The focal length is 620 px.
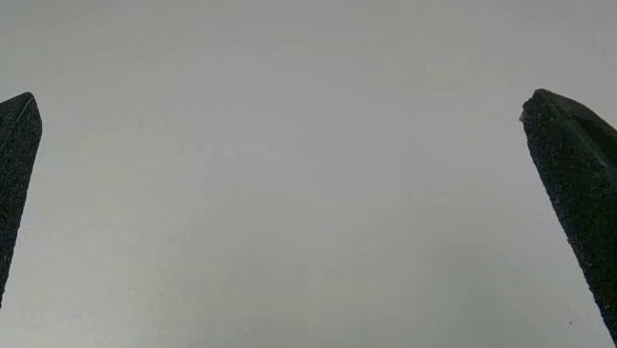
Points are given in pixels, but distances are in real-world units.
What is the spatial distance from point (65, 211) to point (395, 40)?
0.22m

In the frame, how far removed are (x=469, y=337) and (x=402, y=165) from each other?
0.09 meters

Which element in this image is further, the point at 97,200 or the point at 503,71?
the point at 503,71

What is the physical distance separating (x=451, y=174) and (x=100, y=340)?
0.578ft

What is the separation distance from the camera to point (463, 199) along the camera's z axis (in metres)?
0.29

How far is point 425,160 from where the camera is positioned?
310 millimetres

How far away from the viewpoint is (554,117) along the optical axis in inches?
4.63

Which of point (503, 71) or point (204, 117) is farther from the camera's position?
point (503, 71)

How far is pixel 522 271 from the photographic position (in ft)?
0.88

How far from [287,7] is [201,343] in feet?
0.82

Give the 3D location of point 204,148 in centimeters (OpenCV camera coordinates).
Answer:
(-5.3, -1.3, 30.8)

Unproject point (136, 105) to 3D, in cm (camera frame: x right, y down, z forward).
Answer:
(-9.5, -3.8, 33.0)

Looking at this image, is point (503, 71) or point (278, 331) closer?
point (278, 331)

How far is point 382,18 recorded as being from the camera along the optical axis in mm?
402

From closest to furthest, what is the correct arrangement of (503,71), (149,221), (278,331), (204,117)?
(278,331)
(149,221)
(204,117)
(503,71)

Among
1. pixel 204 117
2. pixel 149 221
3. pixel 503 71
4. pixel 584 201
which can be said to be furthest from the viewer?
pixel 503 71

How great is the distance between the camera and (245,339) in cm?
23.6

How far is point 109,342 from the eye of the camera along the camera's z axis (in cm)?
23.1

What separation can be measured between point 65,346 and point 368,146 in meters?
0.17

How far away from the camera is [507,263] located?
0.27m

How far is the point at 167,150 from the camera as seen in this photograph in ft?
1.00

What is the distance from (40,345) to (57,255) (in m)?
0.04

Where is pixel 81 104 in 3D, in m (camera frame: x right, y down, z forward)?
(-0.126, -0.039, 0.328)
